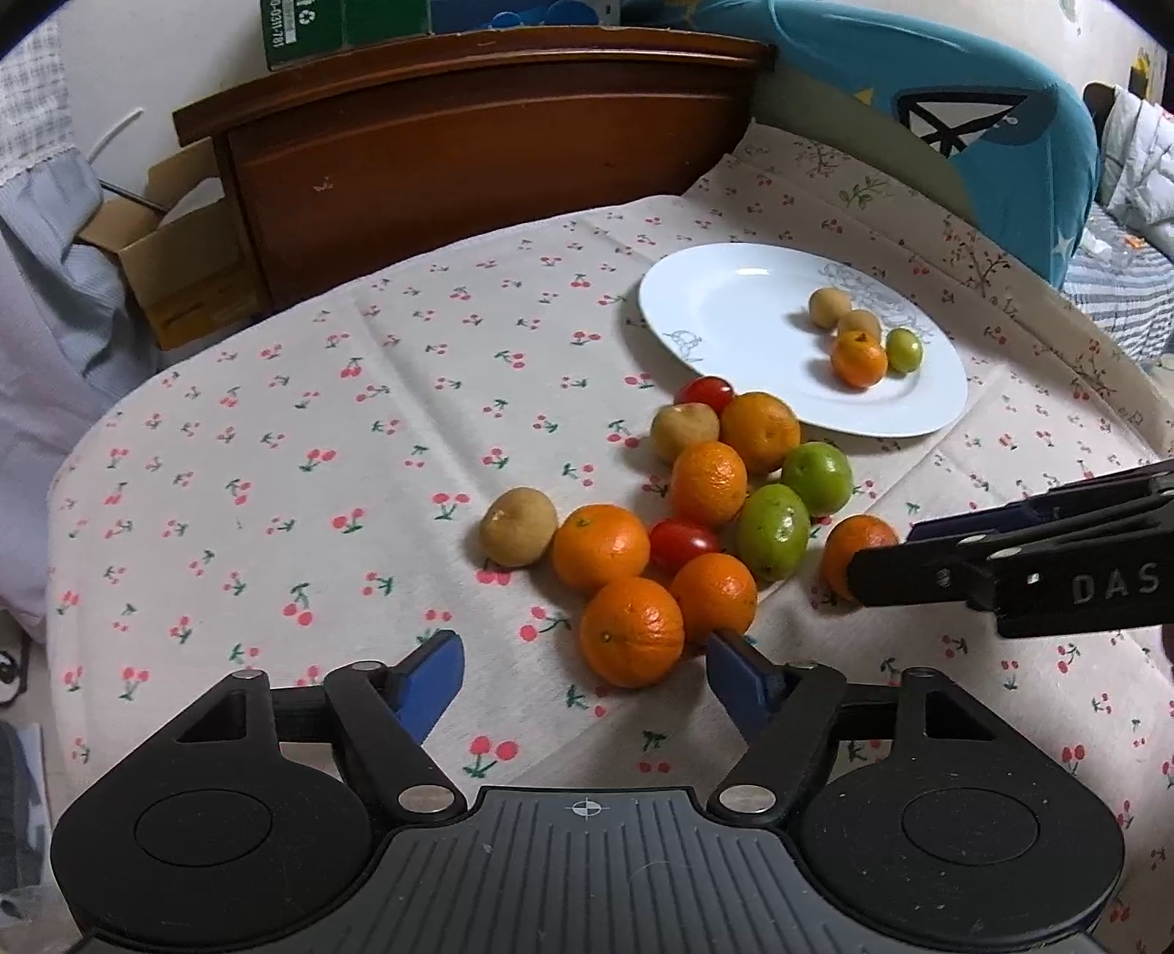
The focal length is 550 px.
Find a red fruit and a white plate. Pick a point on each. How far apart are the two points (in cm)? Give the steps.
Red fruit: pixel (679, 541), depth ≈ 18.5 cm
White plate: pixel (727, 310), depth ≈ 30.7 cm
Gap in the image plane ≈ 14.1 cm
Depth gap = 30.7 − 18.5 = 12.2 cm
Total distance = √(gap in the image plane² + depth gap²) = √(14.1² + 12.2²) = 18.6 cm
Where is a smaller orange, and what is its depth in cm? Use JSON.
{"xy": [715, 591], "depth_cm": 16.5}
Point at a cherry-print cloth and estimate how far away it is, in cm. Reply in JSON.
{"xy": [279, 508], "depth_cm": 21.1}
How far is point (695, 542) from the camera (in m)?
0.18
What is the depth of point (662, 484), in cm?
22.4
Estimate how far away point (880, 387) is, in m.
0.27
